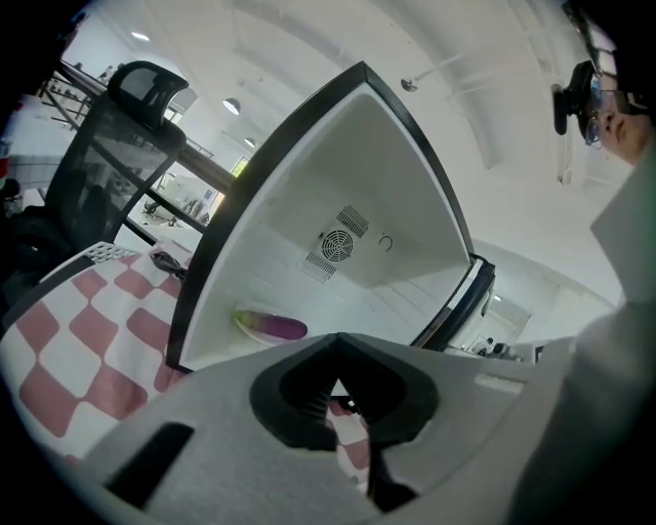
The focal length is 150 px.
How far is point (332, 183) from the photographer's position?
34.1 centimetres

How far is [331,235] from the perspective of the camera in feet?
1.278

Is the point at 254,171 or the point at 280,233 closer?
the point at 254,171

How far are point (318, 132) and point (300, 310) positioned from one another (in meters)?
0.426

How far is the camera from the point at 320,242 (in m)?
0.389

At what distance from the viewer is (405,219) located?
1.075 feet

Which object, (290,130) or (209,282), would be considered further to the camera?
(209,282)

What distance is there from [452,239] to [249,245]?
1.436 feet

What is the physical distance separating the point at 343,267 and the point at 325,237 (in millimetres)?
106

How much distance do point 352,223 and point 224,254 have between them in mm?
324

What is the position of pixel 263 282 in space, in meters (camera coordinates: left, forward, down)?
(0.173, 0.378, 0.055)

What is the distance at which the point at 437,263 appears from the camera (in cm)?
35.5

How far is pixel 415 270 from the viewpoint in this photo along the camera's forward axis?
400 millimetres

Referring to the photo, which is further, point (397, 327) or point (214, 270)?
point (397, 327)

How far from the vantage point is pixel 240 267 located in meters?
0.344

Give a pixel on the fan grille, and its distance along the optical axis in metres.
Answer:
(336, 247), 0.406 metres

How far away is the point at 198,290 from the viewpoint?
12.8 centimetres

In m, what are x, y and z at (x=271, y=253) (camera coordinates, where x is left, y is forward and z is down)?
(0.145, 0.358, -0.018)
